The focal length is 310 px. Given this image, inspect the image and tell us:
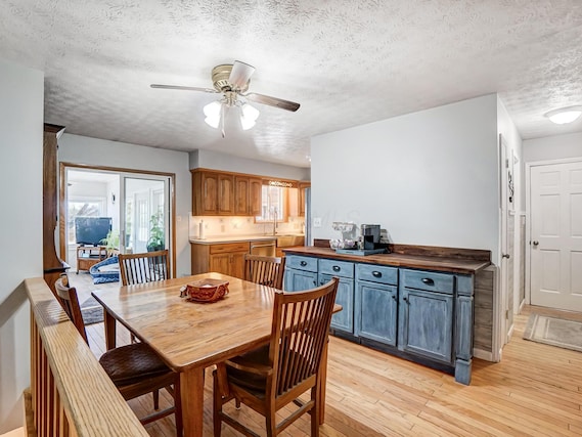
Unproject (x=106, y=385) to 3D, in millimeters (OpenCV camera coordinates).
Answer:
(-472, 428, 801)

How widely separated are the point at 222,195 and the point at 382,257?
3.36 meters

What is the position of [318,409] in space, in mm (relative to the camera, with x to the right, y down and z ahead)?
(163, 1121, 1816)

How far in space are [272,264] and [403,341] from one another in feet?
4.45

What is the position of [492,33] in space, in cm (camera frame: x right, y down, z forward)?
(120, -110, 182)

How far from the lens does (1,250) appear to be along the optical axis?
2112 millimetres

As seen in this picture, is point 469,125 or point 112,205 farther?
point 112,205

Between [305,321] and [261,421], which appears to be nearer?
[305,321]

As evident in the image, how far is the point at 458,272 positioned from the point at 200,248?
388 cm

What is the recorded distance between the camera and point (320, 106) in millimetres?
3090

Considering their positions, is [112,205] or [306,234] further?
[112,205]

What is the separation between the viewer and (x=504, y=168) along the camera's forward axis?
2925 mm

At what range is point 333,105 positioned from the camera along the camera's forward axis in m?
3.06

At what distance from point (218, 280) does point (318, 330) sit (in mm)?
1072

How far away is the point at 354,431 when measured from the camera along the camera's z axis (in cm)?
190

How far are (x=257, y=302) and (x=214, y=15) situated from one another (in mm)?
1657

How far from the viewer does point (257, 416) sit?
80.2 inches

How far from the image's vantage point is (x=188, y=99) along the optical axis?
2.94 meters

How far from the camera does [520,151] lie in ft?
13.8

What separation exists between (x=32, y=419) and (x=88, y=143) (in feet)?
11.8

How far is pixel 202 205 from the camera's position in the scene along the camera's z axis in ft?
17.1

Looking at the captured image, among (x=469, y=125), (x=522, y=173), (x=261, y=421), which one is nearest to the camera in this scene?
(x=261, y=421)

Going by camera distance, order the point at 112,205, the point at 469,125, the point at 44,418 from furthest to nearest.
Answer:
1. the point at 112,205
2. the point at 469,125
3. the point at 44,418
